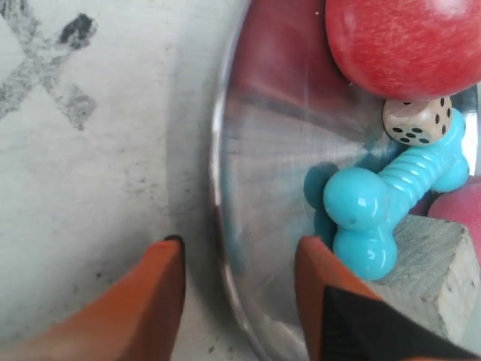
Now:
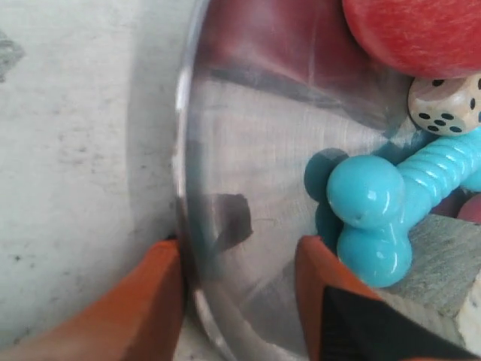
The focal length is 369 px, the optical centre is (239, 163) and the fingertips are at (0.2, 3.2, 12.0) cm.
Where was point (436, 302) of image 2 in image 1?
[418, 290]
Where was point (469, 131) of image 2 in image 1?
[435, 141]
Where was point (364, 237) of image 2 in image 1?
[356, 237]
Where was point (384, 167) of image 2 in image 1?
[370, 177]
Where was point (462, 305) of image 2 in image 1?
[440, 291]
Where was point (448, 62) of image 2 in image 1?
[419, 91]
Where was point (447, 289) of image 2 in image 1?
[427, 278]
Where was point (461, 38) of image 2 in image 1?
[429, 73]
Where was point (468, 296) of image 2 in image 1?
[444, 283]
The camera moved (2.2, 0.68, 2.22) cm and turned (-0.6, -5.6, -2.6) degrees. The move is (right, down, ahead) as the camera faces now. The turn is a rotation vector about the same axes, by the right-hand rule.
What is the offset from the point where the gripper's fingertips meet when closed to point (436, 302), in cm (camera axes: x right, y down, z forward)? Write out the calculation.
In image 1: (418, 290)
Lens distortion: small
Corrected for the turn = (418, 290) rotated by (0.6, 5.6, 2.6) degrees = (458, 302)
Parallax in x = 458 - 436 = 22 px
Pixels from centre = 458 - 239 = 219 px
Depth = (focal length * move right - pixels from centre * move ahead) / parallax = (369 * 2.2 - 219 * 2.22) / 22 = (811.8 - 486.18) / 22 = 325.62 / 22 = 14.8 cm
Right of the camera = (x - centre x) * depth / focal length = (436 - 239) * 14.8 / 369 = 7.9 cm
Down from the camera = (y - centre y) * depth / focal length = (302 - 163) * 14.8 / 369 = 5.6 cm
Offset = (right, down, depth) - fingertips = (7.9, 5.6, 14.8) - (0.2, 3.2, 12.0) = (7.7, 2.4, 2.8) cm
Would closing now pinch that exact spot? no
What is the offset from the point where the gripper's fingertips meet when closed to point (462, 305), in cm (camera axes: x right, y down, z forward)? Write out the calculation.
In image 1: (440, 291)
Lens distortion: small
Corrected for the turn = (440, 291) rotated by (0.6, 5.6, 2.6) degrees = (482, 305)
Parallax in x = 482 - 462 = 20 px
Pixels from centre = 482 - 239 = 243 px
Depth = (focal length * move right - pixels from centre * move ahead) / parallax = (369 * 2.2 - 243 * 2.22) / 20 = (811.8 - 539.46) / 20 = 272.34 / 20 = 13.6 cm
Right of the camera = (x - centre x) * depth / focal length = (462 - 239) * 13.6 / 369 = 8.2 cm
Down from the camera = (y - centre y) * depth / focal length = (305 - 163) * 13.6 / 369 = 5.2 cm
Offset = (right, down, depth) - fingertips = (8.2, 5.2, 13.6) - (0.2, 3.2, 12.0) = (8.0, 2.0, 1.6) cm
Would closing now pinch that exact spot? no
